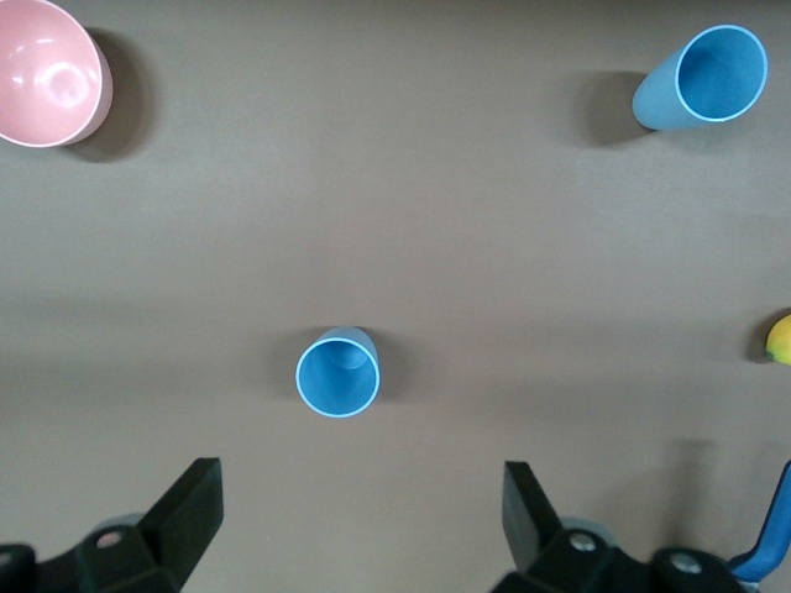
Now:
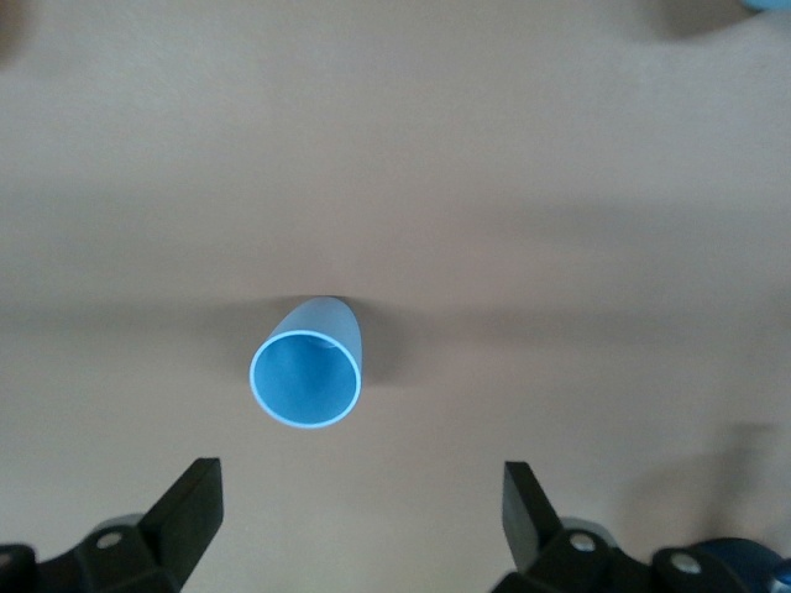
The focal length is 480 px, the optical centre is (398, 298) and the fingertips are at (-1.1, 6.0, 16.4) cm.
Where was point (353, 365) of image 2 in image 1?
[374, 367]
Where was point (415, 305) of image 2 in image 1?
[420, 335]
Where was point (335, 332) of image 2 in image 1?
[362, 342]
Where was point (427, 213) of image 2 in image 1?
[429, 263]
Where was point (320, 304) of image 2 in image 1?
[347, 329]
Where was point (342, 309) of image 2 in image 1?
[363, 334]
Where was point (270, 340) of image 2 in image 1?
[313, 345]
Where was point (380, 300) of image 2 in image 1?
[392, 331]
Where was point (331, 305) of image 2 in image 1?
[355, 330]
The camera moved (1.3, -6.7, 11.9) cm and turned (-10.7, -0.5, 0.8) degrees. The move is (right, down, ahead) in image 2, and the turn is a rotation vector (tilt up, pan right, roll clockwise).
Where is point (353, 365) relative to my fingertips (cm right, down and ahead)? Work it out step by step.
In image 1: (374, 367)
Lens distortion: small
Corrected for the turn = (374, 367) rotated by (10.7, 0.5, -0.8) degrees = (379, 277)
Disparity in y = 277 - 365 = -88 px
Pixels from centre = 277 - 298 = -21 px
Depth = (focal length · move down - pixels from centre · move ahead) / disparity = (480 · (-6.7) - (-21) · 11.9) / (-88) = (-3216 - (-249.9)) / (-88) = -2966.1 / (-88) = 33.7 cm
Right of the camera = (x - centre x) · depth / focal length = (353 - 398) · 33.7 / 480 = -3.2 cm
Down from the camera = (y - centre y) · depth / focal length = (365 - 298) · 33.7 / 480 = 4.7 cm
Offset = (right, down, depth) - fingertips = (-3.2, 4.7, 33.7) - (-1.1, 6.0, 16.4) = (-2.1, -1.3, 17.3) cm
Between the fingers? no
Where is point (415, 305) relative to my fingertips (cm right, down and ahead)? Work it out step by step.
In image 1: (420, 335)
Lens distortion: small
Corrected for the turn = (420, 335) rotated by (10.7, 0.5, -0.8) degrees = (424, 245)
Disparity in y = 245 - 305 = -60 px
Pixels from centre = 245 - 298 = -53 px
Depth = (focal length · move down - pixels from centre · move ahead) / disparity = (480 · (-6.7) - (-53) · 11.9) / (-60) = (-3216 - (-630.7)) / (-60) = -2585.3 / (-60) = 43.1 cm
Right of the camera = (x - centre x) · depth / focal length = (415 - 398) · 43.1 / 480 = 1.5 cm
Down from the camera = (y - centre y) · depth / focal length = (305 - 298) · 43.1 / 480 = 0.6 cm
Offset = (right, down, depth) - fingertips = (1.5, 0.6, 43.1) - (-1.1, 6.0, 16.4) = (2.6, -5.4, 26.7) cm
Between the fingers? no
